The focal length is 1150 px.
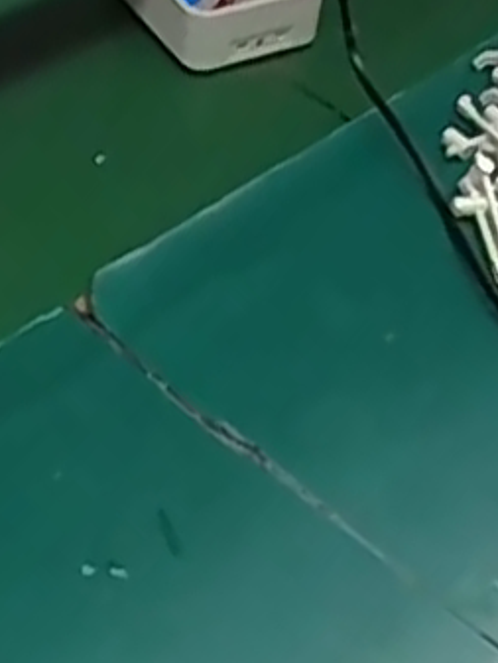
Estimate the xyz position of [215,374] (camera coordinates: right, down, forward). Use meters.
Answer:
(-0.016, 0.020, 0.534)

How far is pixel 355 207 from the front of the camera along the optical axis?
618 millimetres

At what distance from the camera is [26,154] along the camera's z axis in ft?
2.623

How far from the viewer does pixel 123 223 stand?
31.87 inches

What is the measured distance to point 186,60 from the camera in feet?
2.403

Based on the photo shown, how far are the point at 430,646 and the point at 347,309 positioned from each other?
18.9cm

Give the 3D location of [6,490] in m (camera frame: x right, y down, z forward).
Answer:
(-0.103, 0.067, 0.480)

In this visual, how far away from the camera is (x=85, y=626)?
1.439 feet

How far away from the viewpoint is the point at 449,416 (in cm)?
53.6

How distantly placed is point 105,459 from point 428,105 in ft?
1.024

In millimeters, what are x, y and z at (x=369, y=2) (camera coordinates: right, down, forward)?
(103, -281, 1028)

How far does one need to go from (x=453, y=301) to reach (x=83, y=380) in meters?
0.191

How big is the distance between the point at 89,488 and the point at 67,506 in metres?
0.014

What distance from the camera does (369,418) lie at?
534 millimetres

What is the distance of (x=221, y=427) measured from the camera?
514 mm

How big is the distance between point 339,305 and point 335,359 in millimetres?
33

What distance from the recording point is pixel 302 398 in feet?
1.769

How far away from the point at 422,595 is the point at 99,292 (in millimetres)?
215
